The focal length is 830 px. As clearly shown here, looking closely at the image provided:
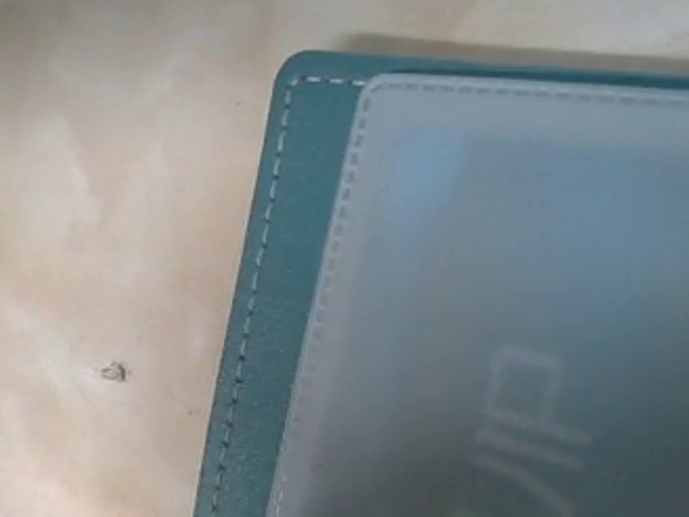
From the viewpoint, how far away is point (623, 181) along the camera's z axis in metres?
0.09

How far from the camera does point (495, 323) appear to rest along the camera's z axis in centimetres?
9.0

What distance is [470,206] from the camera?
0.09 meters

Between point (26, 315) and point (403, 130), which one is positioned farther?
point (26, 315)

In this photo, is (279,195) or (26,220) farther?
(26,220)

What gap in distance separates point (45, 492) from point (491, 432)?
0.263 feet

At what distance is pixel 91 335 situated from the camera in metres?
0.13

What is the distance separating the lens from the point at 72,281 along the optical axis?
0.439 ft

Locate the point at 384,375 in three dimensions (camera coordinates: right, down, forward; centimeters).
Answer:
(0.4, 1.4, 9.6)

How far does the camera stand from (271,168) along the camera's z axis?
108mm

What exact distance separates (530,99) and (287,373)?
4.2 cm

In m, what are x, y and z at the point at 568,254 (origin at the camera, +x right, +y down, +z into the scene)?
(0.023, 0.000, 0.088)

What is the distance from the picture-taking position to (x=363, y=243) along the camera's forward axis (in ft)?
0.33

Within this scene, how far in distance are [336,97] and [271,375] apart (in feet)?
0.12

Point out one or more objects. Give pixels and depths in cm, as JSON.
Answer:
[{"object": "card holder", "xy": [530, 419], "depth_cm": 8.7}]

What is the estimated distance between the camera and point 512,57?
105 mm

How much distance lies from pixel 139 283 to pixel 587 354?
7.0 cm

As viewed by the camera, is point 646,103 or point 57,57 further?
point 57,57
